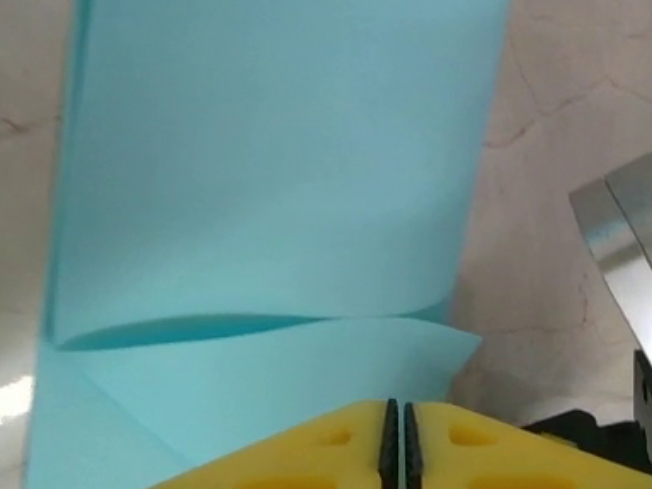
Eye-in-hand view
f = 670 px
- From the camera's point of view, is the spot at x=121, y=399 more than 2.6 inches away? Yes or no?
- yes
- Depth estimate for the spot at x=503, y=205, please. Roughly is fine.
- approx. 18 centimetres
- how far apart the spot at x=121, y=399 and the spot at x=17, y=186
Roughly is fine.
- approx. 4 centimetres
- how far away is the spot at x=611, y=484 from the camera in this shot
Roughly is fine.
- approx. 7 centimetres
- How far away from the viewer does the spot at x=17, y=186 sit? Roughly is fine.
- approx. 10 centimetres
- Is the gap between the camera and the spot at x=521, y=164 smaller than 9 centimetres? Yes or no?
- no
